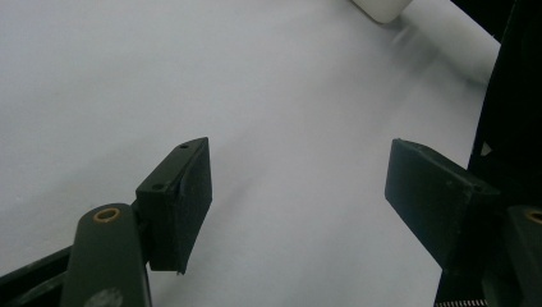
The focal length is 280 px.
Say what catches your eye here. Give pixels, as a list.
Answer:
- white stand (384, 7)

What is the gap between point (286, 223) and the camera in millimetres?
166

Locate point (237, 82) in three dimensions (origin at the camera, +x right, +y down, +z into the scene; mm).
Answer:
(-25, -52, 201)

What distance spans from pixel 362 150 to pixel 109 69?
0.185 meters

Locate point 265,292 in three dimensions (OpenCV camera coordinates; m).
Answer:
(-0.003, 0.072, 0.143)

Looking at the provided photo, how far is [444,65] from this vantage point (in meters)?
0.345

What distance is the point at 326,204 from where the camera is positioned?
0.183m

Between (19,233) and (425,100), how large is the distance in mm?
333

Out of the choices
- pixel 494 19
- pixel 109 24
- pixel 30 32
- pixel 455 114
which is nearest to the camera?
pixel 30 32

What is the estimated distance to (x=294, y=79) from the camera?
22.7 centimetres

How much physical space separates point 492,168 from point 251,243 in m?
0.292

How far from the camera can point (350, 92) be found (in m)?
0.248

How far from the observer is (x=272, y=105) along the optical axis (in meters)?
0.204

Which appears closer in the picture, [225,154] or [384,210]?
[225,154]

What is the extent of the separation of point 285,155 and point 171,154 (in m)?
0.110

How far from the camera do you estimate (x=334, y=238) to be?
0.174m

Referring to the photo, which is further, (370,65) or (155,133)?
(370,65)

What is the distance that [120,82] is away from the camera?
166 millimetres
